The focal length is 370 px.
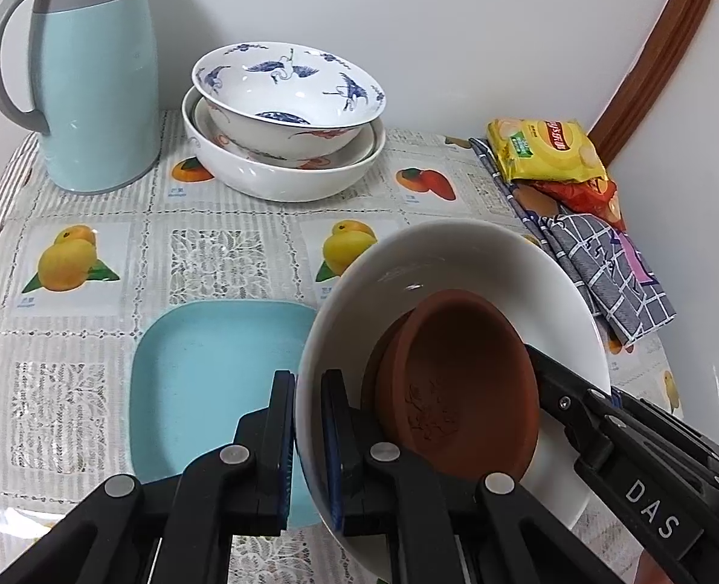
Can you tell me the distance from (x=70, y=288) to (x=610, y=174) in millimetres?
917

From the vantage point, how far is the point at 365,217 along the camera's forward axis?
1.162 feet

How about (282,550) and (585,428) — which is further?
(282,550)

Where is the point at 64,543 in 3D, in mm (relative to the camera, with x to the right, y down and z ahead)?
(-50, 47, 39)

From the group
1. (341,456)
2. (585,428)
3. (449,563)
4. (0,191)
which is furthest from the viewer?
(0,191)

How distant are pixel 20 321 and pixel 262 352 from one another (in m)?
0.19

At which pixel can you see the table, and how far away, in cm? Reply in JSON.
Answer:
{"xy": [82, 399], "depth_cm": 18.7}

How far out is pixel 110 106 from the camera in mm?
220

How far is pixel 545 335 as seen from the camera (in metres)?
0.14

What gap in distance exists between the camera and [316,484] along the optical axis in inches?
3.32

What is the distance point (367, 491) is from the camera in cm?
7.2

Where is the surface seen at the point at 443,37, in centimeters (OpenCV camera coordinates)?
(12.2, -32.8, 39.5)

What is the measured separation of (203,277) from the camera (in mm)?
266

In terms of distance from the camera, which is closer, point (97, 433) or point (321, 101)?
point (97, 433)

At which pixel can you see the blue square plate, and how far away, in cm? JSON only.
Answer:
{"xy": [215, 363], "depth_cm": 22.4}

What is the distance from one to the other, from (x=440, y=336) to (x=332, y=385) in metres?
0.05

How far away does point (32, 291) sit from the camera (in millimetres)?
204

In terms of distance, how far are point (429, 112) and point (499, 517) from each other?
53.8cm

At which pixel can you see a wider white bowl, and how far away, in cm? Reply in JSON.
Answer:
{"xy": [281, 170], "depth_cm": 26.0}

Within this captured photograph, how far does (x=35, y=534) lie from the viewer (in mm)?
125

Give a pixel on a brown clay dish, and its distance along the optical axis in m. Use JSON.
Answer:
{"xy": [456, 381], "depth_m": 0.135}
